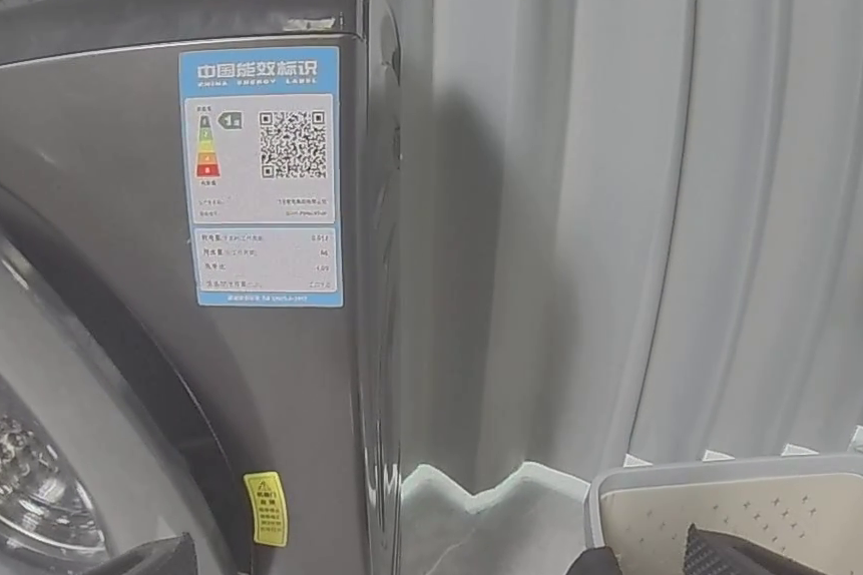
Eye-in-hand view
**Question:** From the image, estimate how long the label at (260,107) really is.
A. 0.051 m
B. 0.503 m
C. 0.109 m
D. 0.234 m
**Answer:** C. 0.109 m

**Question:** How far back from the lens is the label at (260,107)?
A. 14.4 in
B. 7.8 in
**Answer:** B. 7.8 in

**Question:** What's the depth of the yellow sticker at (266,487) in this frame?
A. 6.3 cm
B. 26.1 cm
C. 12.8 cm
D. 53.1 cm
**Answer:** B. 26.1 cm

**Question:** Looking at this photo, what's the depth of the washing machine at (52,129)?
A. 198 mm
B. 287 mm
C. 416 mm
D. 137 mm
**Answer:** A. 198 mm

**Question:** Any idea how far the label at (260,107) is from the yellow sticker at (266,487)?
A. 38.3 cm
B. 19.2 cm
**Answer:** B. 19.2 cm

